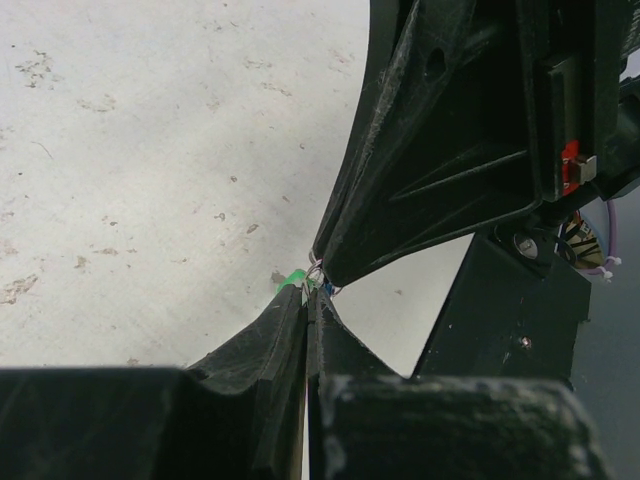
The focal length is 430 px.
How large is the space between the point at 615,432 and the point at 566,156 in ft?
1.113

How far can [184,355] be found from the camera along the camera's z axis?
255 mm

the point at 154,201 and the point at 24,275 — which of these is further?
the point at 154,201

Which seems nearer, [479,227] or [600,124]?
[600,124]

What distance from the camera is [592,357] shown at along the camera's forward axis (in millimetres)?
398

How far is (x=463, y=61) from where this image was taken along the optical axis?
12.0 cm

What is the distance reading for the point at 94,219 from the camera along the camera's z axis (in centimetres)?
27.3

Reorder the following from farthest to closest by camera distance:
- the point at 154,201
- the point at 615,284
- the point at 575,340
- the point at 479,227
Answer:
1. the point at 615,284
2. the point at 575,340
3. the point at 154,201
4. the point at 479,227

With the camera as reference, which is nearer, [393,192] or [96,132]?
[393,192]

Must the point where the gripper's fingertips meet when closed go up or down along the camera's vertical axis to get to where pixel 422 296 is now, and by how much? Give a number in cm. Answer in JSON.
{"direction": "down", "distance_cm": 2.7}

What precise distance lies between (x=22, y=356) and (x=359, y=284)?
0.713 ft

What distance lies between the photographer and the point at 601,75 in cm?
12.5

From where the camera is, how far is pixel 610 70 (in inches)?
4.92

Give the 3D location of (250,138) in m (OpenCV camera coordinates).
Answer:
(-0.058, -0.084, 0.361)

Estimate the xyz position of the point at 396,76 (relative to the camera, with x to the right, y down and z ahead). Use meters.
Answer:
(0.024, -0.051, 0.134)

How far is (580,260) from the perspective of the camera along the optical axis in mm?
470

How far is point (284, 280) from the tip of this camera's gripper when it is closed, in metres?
0.160

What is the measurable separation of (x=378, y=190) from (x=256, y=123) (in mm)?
256

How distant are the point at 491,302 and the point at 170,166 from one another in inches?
11.38

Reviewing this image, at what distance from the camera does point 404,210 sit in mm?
151

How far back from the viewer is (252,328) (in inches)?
4.01

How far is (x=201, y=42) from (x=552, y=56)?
34.9 centimetres

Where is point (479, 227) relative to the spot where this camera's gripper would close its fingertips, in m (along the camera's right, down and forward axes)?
(0.063, -0.023, 0.008)

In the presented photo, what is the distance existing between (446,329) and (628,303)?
0.263 meters

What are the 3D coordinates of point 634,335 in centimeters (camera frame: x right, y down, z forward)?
(32.6, 9.9, 44.1)

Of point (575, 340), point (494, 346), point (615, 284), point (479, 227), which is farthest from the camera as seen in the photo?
point (615, 284)

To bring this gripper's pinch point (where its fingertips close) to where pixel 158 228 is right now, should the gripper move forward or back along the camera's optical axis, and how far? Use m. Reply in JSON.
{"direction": "forward", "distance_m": 0.139}
